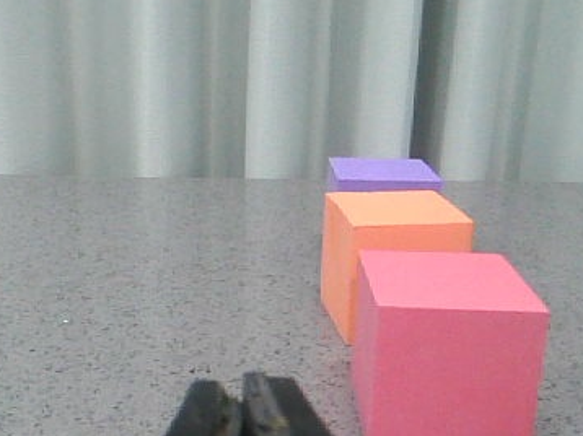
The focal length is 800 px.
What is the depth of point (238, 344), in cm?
39.1
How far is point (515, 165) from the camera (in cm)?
73.1
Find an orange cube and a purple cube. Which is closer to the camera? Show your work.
Orange cube: at (362, 220), depth ≈ 38.0 cm
Purple cube: at (352, 173), depth ≈ 47.5 cm
Compare the depths: 38.0 < 47.5
Answer: orange cube
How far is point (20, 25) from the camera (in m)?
0.668
